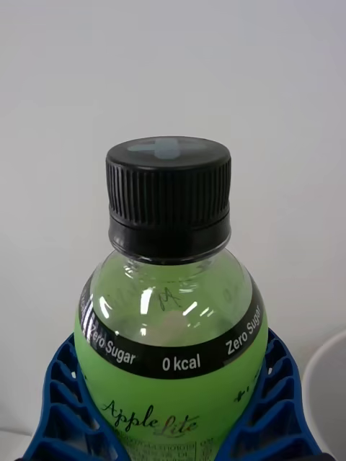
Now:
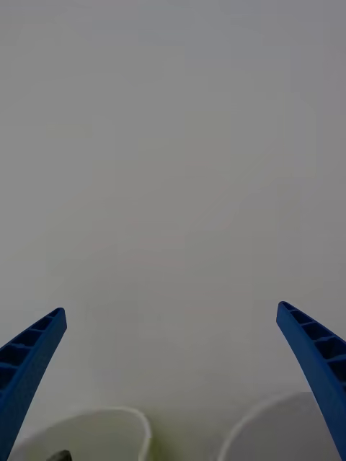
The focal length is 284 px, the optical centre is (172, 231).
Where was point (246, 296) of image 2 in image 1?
[327, 225]
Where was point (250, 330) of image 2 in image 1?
[330, 263]
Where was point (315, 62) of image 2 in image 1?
out of view
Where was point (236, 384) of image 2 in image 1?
[309, 319]
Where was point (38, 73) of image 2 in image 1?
out of view
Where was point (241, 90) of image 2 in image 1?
out of view
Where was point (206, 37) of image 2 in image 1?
out of view
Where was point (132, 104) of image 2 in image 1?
out of view
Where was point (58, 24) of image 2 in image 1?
out of view
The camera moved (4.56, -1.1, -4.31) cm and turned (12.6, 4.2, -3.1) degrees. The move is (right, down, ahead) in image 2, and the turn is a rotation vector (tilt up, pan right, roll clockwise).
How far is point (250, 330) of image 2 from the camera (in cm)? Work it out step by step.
Match in image 1: (330, 263)
Lens distortion: small
Without the rotation = (330, 263) rotated by (-12.6, -4.2, 3.1) degrees = (308, 335)
Parallax in x = 308 - 250 = 58 px
Pixels from centre = 308 - 172 = 136 px
Depth = (focal length * move right - pixels from centre * move ahead) / parallax = (284 * 4.56 - 136 * (-4.31)) / 58 = (1295.04 - (-586.16)) / 58 = 1881.2 / 58 = 32.4 cm
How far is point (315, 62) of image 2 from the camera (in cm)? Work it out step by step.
Match in image 1: out of view, so can't triangulate
Estimated depth ≈ 28.2 cm
